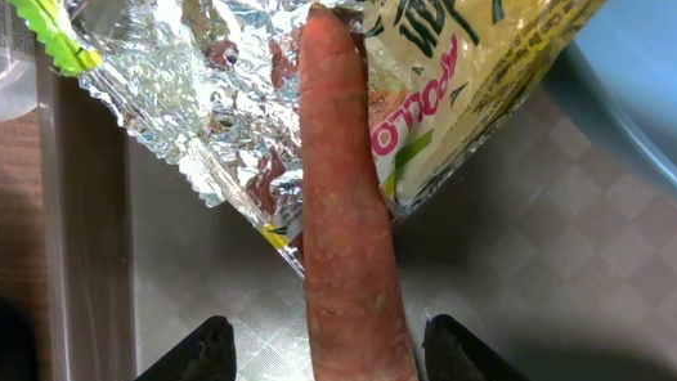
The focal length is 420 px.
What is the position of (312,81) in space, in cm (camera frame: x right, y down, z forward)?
(-0.6, -2.5, 9.8)

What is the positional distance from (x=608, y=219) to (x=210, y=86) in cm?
11.9

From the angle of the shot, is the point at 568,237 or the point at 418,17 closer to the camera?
the point at 418,17

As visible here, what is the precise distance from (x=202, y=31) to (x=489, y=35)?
7.0 centimetres

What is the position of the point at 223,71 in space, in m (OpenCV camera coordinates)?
(-0.030, -0.031, 0.108)

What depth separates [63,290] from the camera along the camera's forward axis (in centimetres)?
10.5

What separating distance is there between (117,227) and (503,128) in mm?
112

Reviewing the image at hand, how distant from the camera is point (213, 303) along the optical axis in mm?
120

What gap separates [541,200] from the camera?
122mm

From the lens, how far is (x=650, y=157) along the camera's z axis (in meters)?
0.07

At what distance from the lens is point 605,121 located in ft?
0.25

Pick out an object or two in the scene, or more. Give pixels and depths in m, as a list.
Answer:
- crumpled silver foil wrapper (209, 75): 0.106 m

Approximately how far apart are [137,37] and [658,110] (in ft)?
0.46

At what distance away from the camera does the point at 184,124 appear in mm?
106

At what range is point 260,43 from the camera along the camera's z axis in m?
0.11

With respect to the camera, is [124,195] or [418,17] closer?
[418,17]

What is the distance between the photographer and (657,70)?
4.65 inches

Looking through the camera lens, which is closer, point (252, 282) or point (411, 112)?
point (411, 112)
